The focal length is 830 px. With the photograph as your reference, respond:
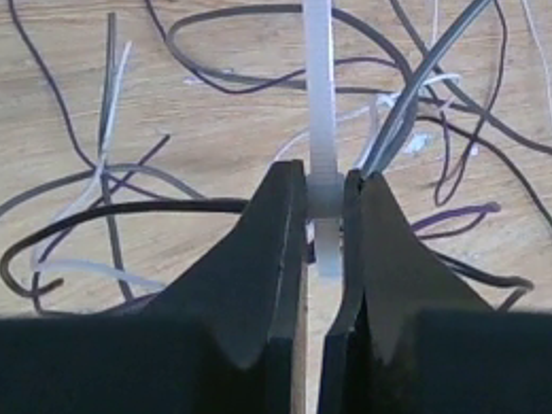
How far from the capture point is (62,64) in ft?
1.152

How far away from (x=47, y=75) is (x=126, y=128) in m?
0.039

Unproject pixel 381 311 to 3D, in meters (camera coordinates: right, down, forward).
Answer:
(0.010, 0.010, 0.083)

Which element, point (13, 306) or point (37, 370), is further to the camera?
point (13, 306)

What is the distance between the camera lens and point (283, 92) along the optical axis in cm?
39.0

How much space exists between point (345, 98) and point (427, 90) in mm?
48

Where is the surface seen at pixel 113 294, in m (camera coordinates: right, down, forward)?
(-0.067, 0.035, 0.358)

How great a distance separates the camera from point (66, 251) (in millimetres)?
351

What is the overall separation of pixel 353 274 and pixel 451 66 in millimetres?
350

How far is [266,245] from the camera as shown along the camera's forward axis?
0.105m

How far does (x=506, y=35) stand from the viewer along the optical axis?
44.1cm

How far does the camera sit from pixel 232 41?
0.381 m

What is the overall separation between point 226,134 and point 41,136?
80 millimetres

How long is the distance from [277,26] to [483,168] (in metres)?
0.134

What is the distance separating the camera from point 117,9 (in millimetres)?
361

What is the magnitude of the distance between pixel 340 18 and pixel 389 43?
0.097 ft

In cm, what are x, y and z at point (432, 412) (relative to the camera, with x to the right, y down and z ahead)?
(0.6, 0.8, 3.3)

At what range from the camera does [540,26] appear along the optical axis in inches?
17.75

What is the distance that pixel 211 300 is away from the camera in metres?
0.088
